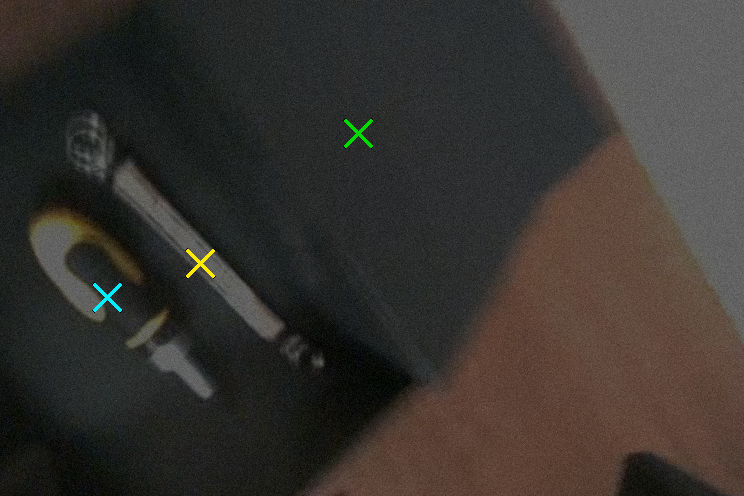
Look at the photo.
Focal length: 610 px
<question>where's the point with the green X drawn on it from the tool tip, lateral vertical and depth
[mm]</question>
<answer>right 10, then up 9, then forward 203</answer>
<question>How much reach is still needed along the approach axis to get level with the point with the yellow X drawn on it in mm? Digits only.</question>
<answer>197</answer>
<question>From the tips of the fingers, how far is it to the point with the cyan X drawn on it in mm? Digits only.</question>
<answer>194</answer>
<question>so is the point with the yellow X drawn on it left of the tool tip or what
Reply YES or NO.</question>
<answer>YES</answer>
